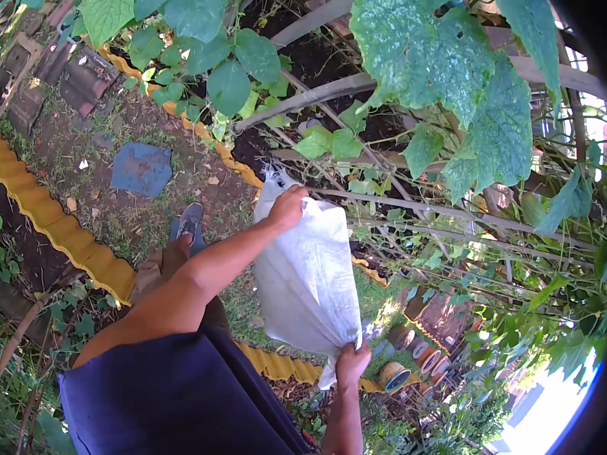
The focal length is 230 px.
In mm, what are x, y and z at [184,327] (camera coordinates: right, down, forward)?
(-147, 129, 249)

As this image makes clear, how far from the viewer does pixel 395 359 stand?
2608mm

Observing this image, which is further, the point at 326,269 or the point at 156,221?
the point at 156,221

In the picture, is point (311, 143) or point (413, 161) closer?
point (413, 161)

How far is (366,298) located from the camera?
198.6 centimetres

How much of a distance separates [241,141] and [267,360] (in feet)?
5.047

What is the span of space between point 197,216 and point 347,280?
0.970m

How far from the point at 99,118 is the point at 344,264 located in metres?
1.365

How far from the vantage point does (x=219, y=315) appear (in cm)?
71.9

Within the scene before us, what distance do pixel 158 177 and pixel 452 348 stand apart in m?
4.654

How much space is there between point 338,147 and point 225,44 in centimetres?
36.5

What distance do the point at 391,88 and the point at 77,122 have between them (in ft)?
4.889

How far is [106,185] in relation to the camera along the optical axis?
91.5 cm

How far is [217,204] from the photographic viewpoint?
1.265 meters

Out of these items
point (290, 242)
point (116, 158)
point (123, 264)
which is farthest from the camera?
point (123, 264)

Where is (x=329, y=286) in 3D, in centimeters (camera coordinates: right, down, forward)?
(6.3, 13.6, 53.0)

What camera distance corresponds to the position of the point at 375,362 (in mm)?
2388

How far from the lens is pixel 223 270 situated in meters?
0.387

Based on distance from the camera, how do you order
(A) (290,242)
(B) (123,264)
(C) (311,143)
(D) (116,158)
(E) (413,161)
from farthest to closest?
1. (B) (123,264)
2. (D) (116,158)
3. (A) (290,242)
4. (C) (311,143)
5. (E) (413,161)

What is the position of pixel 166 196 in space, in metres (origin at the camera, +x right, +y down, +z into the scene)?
(-0.735, -0.168, 1.099)

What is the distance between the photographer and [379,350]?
2.402 metres

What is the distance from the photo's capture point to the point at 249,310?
58.96 inches
